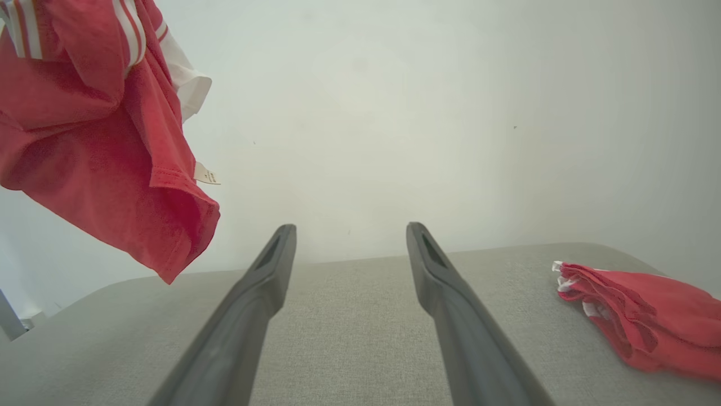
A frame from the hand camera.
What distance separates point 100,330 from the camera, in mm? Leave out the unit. 398
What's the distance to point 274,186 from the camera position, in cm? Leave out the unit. 66.7
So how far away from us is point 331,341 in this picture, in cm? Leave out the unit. 31.5
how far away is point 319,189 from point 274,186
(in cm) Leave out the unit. 11.1
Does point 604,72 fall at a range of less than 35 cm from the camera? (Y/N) N
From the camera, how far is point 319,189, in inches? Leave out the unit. 25.9
